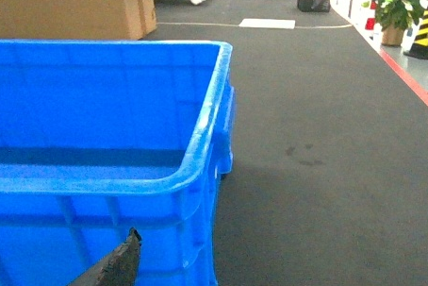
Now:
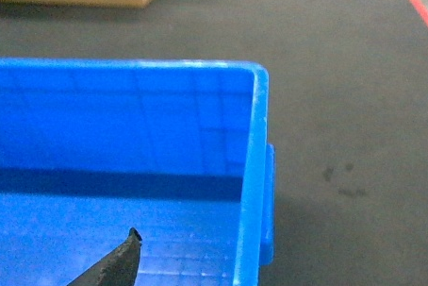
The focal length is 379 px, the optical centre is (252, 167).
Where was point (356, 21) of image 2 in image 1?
[320, 54]
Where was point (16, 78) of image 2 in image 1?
[18, 53]
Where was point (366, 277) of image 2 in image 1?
[320, 217]
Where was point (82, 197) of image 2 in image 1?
[67, 166]
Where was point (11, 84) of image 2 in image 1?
[14, 59]
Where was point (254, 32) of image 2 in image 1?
hidden
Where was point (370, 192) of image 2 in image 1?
[326, 163]
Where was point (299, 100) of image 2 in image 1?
[267, 105]
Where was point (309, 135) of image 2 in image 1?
[275, 127]
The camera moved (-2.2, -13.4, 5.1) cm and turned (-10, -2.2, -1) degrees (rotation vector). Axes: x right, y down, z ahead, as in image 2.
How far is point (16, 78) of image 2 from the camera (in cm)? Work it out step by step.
Match in image 1: (18, 53)
Lens distortion: small
Corrected for the turn = (18, 53) rotated by (10, 2.2, 1) degrees = (24, -24)
Disparity in y = -24 − 78 = -102 px
Pixels from centre = -24 − 167 = -191 px
Depth = (focal length × move down − pixels from centre × move ahead) / disparity = (379 × (-13.4) − (-191) × 5.1) / (-102) = (-5078.6 − (-974.1)) / (-102) = -4104.5 / (-102) = 40.2 cm
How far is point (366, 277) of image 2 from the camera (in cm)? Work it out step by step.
Match in image 1: (320, 217)
Lens distortion: small
Corrected for the turn = (320, 217) rotated by (10, 2.2, 1) degrees = (334, 152)
Disparity in y = 152 − 277 = -125 px
Pixels from centre = 152 − 167 = -15 px
Depth = (focal length × move down − pixels from centre × move ahead) / disparity = (379 × (-13.4) − (-15) × 5.1) / (-125) = (-5078.6 − (-76.5)) / (-125) = -5002.1 / (-125) = 40.0 cm
